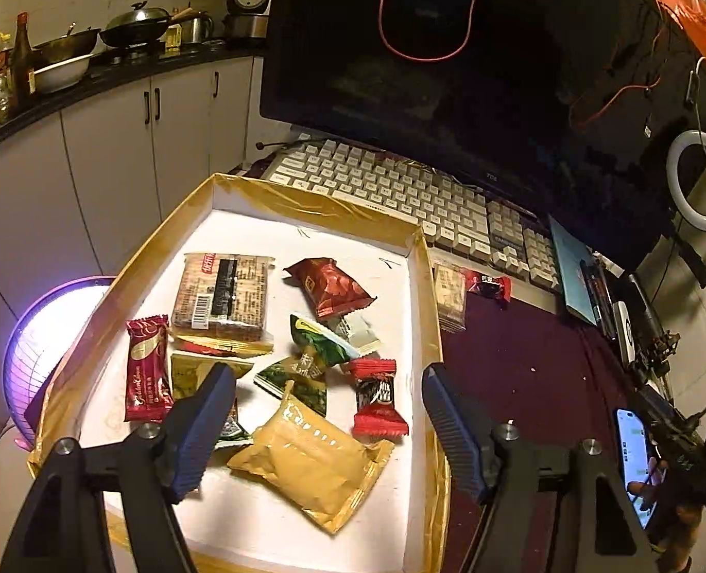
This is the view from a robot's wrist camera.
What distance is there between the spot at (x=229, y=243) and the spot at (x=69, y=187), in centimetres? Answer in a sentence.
The segment joining the spot at (x=229, y=243) and the spot at (x=69, y=187) has a length of 80 centimetres.
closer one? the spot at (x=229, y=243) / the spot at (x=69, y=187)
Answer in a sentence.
Checking the spot at (x=229, y=243) against the spot at (x=69, y=187), the one with less depth is the spot at (x=229, y=243).
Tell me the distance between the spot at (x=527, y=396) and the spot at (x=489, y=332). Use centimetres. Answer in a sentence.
The real-world distance between the spot at (x=527, y=396) and the spot at (x=489, y=332) is approximately 8 centimetres.
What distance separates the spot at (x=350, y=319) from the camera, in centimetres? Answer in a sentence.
The distance from the camera to the spot at (x=350, y=319) is 23 centimetres.
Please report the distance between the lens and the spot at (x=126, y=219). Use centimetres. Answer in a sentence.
Looking through the camera, the spot at (x=126, y=219) is about 92 centimetres away.
